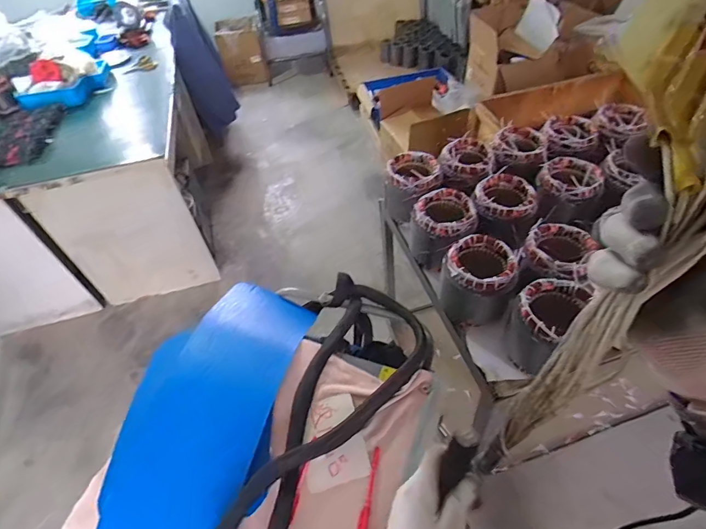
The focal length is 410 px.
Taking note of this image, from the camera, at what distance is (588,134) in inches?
52.13

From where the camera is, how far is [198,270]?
235.9cm

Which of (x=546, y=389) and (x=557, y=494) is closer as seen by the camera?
(x=546, y=389)

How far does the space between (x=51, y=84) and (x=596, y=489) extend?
10.047 ft

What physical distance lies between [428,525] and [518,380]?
1.714 feet

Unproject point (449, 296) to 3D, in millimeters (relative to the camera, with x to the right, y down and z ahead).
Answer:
(217, 72, 923)

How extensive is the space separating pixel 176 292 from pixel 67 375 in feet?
2.07

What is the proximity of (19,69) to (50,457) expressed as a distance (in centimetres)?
196.0

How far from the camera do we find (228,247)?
9.181 feet

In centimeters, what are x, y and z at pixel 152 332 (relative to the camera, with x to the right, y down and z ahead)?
(-112.1, 37.9, 230.2)

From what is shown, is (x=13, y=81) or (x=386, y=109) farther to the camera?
(x=386, y=109)

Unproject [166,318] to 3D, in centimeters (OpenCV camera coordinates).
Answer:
(-104.8, 30.3, 231.1)

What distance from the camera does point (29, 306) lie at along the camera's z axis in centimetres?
221.8

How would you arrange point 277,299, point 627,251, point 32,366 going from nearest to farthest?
point 627,251 → point 277,299 → point 32,366

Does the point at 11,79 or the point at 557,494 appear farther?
the point at 11,79

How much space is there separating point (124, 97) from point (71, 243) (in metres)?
0.96

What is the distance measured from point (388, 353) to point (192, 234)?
1.49 meters

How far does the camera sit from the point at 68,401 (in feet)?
6.19

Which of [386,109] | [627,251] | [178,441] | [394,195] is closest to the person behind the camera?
[627,251]

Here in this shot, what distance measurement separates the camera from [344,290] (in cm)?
101.7

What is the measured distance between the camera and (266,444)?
733 mm

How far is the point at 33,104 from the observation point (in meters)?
2.06

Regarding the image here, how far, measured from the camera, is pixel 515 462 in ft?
4.70
